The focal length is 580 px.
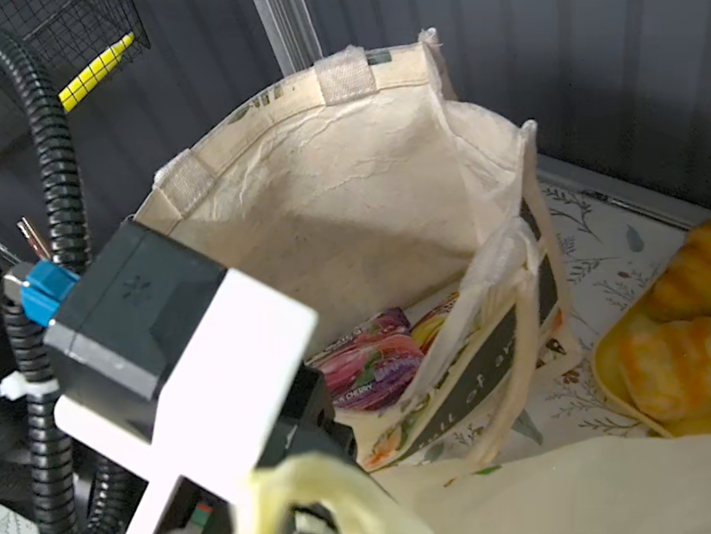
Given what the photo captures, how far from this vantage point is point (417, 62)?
0.41 meters

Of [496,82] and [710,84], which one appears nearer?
[710,84]

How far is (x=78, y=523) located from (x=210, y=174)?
30.2 centimetres

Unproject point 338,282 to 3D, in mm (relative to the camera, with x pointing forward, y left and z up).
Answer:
(553, 21, -13)

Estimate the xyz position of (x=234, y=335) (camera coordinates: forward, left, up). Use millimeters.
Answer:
(105, 23, -12)

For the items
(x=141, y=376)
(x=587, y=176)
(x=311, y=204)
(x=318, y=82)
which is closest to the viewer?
(x=141, y=376)

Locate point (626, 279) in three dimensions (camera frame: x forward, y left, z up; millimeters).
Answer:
(553, -224, -8)

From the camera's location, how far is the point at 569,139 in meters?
0.65

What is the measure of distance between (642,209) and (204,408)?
0.58 metres

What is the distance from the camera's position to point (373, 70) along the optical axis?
423 mm

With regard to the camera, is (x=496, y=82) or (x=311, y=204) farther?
(x=496, y=82)

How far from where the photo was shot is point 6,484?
162 millimetres

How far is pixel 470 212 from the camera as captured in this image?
1.699 ft

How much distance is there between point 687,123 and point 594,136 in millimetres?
88

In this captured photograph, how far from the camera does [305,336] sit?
0.363 feet

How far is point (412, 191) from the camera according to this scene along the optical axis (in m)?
0.51

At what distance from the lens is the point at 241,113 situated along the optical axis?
42.9 centimetres

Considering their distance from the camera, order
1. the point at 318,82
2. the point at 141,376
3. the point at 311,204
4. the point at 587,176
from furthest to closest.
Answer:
the point at 587,176 > the point at 311,204 > the point at 318,82 > the point at 141,376

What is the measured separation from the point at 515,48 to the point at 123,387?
590mm

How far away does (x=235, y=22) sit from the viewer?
2.441ft

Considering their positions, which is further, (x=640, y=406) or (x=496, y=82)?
(x=496, y=82)

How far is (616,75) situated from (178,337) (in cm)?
55.1

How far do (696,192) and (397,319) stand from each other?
292 mm
